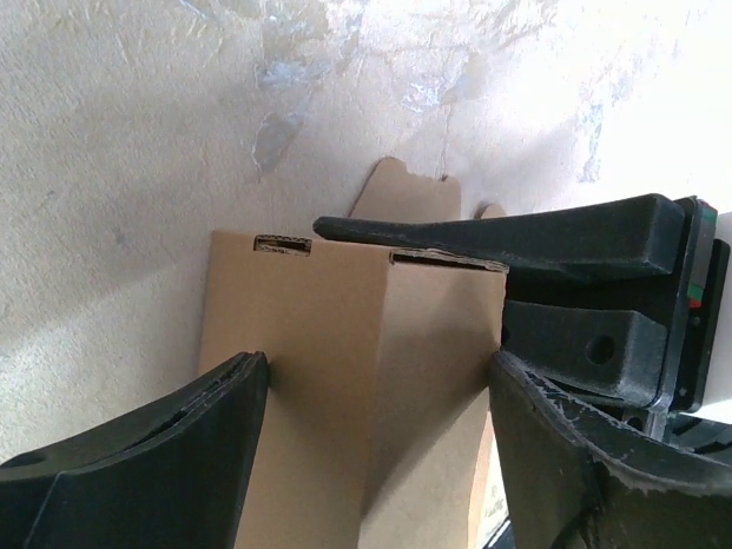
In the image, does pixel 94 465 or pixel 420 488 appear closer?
pixel 94 465

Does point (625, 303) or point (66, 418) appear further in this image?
point (66, 418)

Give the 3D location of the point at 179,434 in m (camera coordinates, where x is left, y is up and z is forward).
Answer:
(0.032, -0.028, 0.089)

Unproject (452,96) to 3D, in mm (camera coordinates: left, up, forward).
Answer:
(-41, 84, 238)

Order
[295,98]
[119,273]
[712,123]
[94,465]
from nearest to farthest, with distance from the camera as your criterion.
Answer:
1. [94,465]
2. [119,273]
3. [295,98]
4. [712,123]

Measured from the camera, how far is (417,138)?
0.231 meters

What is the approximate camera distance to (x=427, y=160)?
0.239 meters

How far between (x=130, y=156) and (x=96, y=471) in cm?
11.7

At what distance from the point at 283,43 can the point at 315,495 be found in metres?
0.146

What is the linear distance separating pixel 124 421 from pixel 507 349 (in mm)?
105

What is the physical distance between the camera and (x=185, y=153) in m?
0.169

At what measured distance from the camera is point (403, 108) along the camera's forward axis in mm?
222

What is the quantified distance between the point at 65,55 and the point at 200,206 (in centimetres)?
5.6

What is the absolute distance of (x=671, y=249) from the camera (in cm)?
13.2

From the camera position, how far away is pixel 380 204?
229mm

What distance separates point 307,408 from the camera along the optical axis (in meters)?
0.134

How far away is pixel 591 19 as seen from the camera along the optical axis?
11.51 inches

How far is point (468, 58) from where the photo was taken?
0.237 m

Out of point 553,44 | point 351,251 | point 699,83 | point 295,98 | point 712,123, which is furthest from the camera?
point 712,123

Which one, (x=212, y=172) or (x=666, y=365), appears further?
(x=212, y=172)

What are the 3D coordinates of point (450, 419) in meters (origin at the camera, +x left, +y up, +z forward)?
(-0.023, -0.040, 0.137)

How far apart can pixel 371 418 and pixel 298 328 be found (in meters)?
0.034
